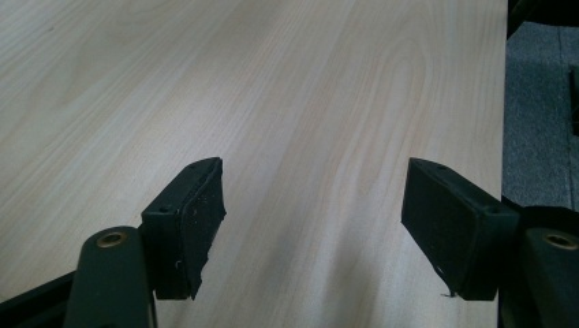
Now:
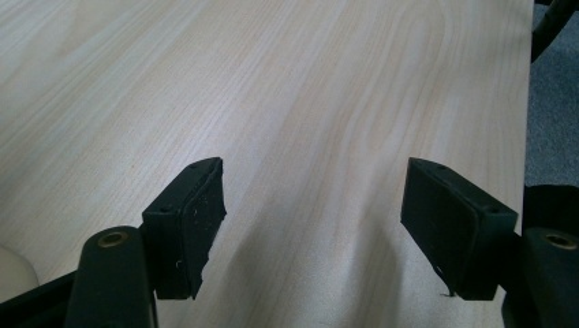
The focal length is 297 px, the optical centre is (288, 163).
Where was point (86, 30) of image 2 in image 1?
[87, 78]
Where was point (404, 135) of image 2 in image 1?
[390, 180]
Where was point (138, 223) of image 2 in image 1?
hidden
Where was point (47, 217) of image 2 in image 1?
[54, 270]
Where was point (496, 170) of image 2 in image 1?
hidden
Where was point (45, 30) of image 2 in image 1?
[48, 78]
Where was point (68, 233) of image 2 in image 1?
hidden
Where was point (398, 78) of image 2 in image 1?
[383, 122]
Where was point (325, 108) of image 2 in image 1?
[316, 154]
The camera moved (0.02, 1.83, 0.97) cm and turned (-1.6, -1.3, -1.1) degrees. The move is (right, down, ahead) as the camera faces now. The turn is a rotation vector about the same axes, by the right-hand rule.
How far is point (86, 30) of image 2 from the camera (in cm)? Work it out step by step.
Same point in image 1: (87, 78)
Lens distortion: small
With the camera's turn undone = (87, 78) rotated by (1.6, 1.3, 1.1) degrees = (97, 67)
Shift in y = 67 - 30 = 37 px
Pixels from centre = 67 - 163 = -96 px
Depth = (focal length * move down - pixels from centre * move ahead) / shift = (297 * 1.83 - (-96) * 0.97) / 37 = (543.51 - (-93.12)) / 37 = 636.63 / 37 = 17.2 cm
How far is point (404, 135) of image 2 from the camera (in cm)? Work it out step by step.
Same point in image 1: (390, 180)
Lens distortion: small
With the camera's turn undone = (390, 180) rotated by (1.6, 1.3, 1.1) degrees = (397, 174)
Shift in y = 174 - 135 = 39 px
Pixels from centre = 174 - 163 = 11 px
Depth = (focal length * move down - pixels from centre * move ahead) / shift = (297 * 1.83 - 11 * 0.97) / 39 = (543.51 - 10.67) / 39 = 532.84 / 39 = 13.7 cm
